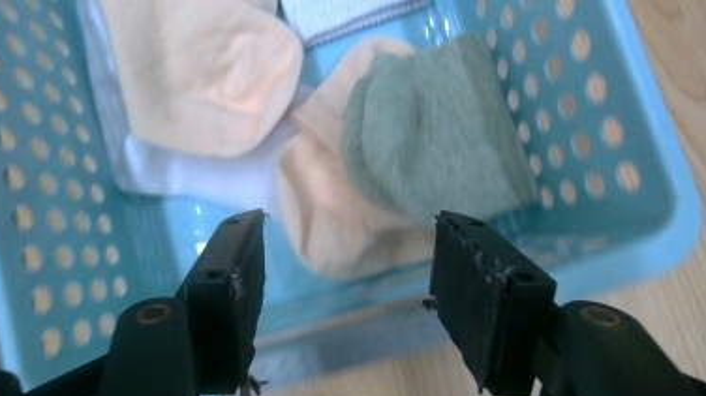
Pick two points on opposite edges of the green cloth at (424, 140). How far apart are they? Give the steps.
Actual size ≈ 7.0 cm
Edges: (348, 167), (507, 111)
Size in the image = sqrt((507 - 348)^2 + (167 - 111)^2) = 169 px
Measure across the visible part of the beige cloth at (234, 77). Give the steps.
Actual size ≈ 8.2 cm
Edges: (119, 77), (297, 77)
Size in the image = 297 - 119 = 178 px
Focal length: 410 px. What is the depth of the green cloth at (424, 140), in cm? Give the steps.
Distance from the camera = focal length * actual size / size in the image = 410 * 7.0 / 169 = 17.0 cm
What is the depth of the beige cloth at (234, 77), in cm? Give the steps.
Distance from the camera = focal length * actual size / size in the image = 410 * 8.2 / 178 = 18.9 cm
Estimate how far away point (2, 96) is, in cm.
15.0
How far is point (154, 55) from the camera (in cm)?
18.8
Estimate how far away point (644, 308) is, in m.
0.192
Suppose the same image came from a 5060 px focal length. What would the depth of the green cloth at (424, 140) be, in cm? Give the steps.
Distance from the camera = focal length * actual size / size in the image = 5060 * 7.0 / 169 = 209.6 cm
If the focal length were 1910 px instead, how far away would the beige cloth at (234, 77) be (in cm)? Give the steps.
Distance from the camera = focal length * actual size / size in the image = 1910 * 8.2 / 178 = 88.0 cm
